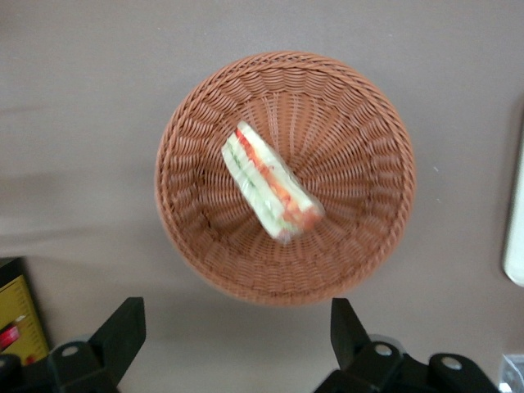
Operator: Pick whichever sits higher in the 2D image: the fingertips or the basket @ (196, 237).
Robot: The basket @ (196, 237)
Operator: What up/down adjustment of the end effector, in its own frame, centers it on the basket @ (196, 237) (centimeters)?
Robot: Down: 3.3 cm
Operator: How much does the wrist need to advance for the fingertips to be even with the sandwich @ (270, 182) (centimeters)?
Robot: 15.4 cm
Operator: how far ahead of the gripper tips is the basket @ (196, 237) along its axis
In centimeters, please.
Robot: 23.4 cm
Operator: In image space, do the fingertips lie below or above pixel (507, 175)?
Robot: Below
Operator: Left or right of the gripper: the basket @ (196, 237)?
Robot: Left
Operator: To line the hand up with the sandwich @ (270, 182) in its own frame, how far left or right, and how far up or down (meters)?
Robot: Right: 0.019 m and up: 0.045 m
